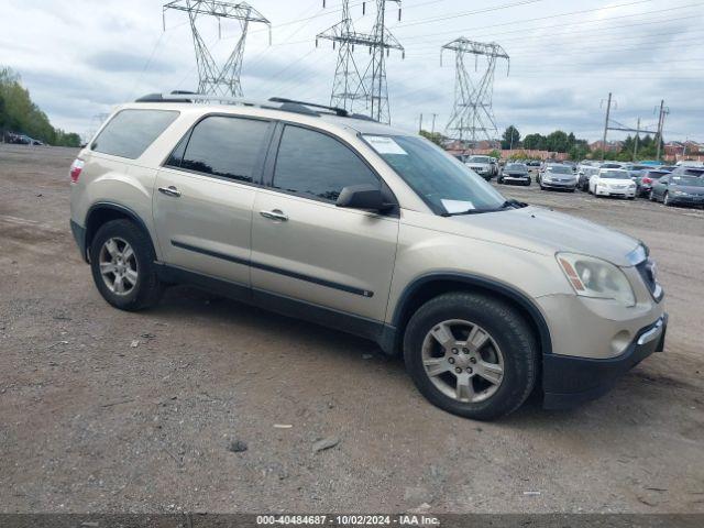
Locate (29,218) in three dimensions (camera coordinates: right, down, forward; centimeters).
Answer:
(-520, -74, 1053)

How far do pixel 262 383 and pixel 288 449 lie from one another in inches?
34.7

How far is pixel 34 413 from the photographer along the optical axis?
12.2 ft

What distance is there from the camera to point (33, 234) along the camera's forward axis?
9141mm

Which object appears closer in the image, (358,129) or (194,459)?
(194,459)

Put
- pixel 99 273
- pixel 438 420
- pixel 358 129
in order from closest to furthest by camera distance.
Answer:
pixel 438 420 < pixel 358 129 < pixel 99 273

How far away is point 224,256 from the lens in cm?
488

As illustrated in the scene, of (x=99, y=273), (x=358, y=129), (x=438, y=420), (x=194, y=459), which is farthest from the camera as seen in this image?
(x=99, y=273)

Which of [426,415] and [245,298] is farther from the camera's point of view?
[245,298]

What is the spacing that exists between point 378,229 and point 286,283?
831mm

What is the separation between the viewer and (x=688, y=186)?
25016 millimetres

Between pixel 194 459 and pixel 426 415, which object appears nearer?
pixel 194 459

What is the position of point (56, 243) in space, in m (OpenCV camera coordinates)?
(-3.89, -0.27, 8.62)

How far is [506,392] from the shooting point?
12.4 feet

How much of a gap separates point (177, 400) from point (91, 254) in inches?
92.5

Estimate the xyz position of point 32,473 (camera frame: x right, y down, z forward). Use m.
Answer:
(-1.52, 1.00, 3.12)

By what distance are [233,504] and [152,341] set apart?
2.30 m

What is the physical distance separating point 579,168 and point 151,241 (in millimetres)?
33759

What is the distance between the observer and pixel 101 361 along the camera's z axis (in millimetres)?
4531

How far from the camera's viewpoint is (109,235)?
18.3 feet

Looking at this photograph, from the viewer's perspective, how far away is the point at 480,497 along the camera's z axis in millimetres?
3154

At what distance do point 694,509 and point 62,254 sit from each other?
716 cm

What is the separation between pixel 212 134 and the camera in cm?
518
